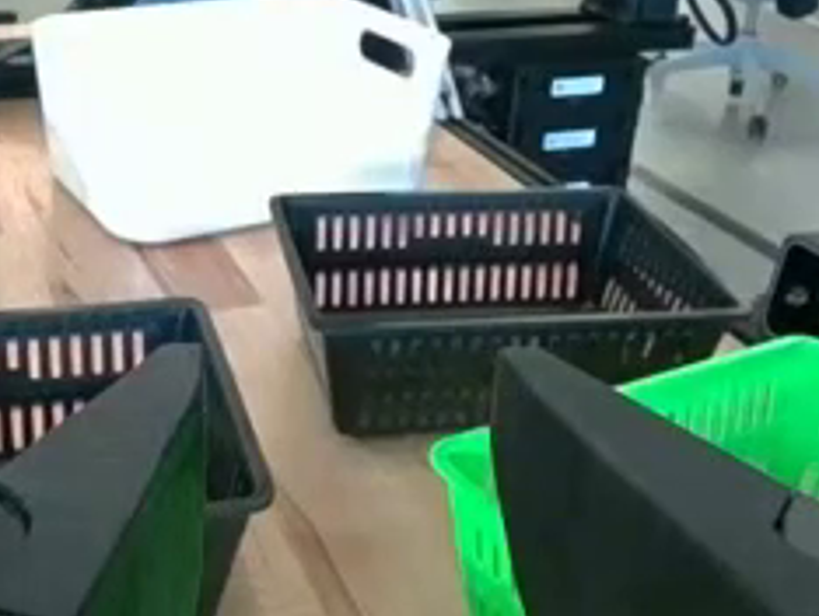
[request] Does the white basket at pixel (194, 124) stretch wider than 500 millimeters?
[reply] No.
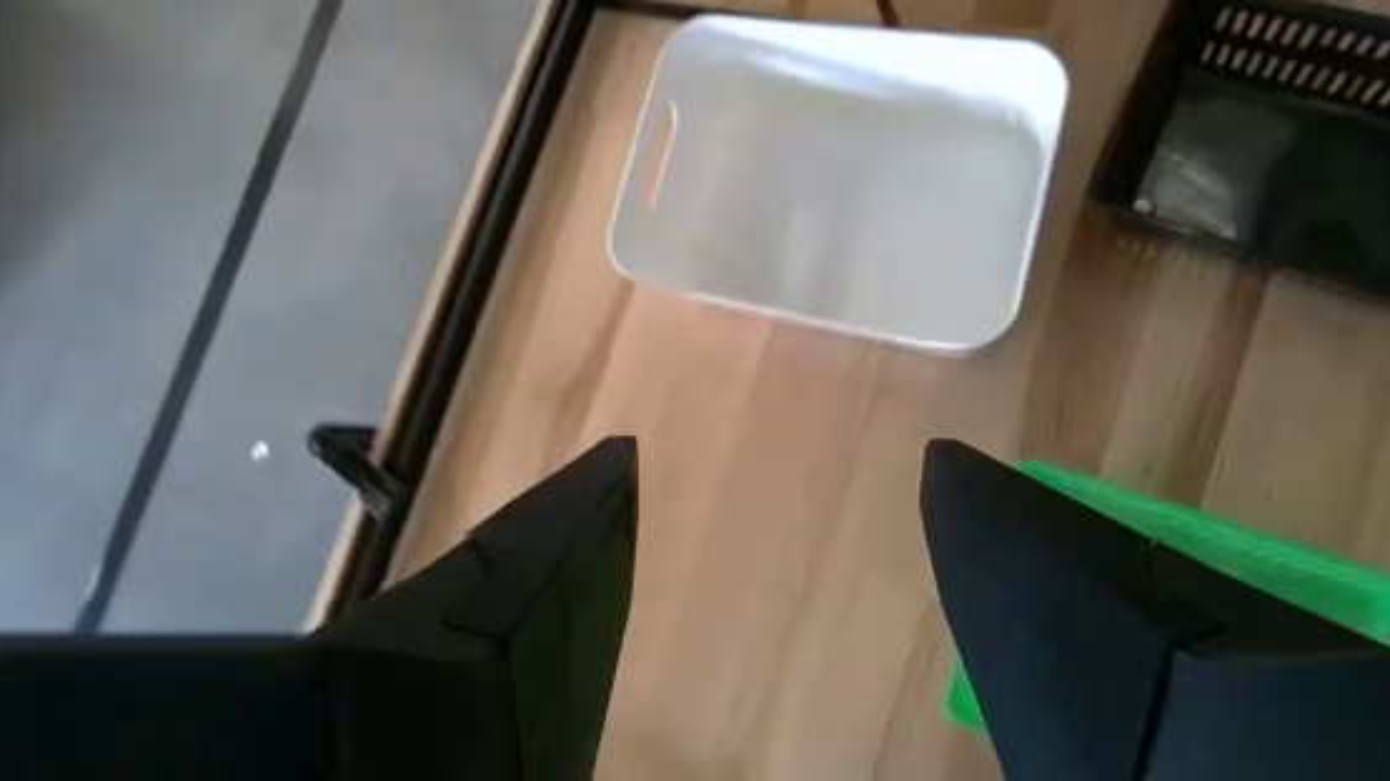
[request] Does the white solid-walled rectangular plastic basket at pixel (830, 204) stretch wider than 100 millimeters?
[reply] Yes.
